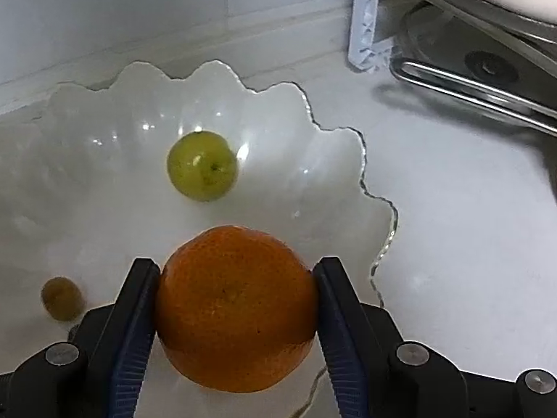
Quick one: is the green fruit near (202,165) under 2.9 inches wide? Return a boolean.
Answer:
true
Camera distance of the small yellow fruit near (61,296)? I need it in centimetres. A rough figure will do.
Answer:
around 25 centimetres
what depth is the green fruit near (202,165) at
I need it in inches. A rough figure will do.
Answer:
around 12 inches
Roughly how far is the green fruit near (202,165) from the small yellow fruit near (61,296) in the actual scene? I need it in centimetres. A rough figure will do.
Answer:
around 13 centimetres
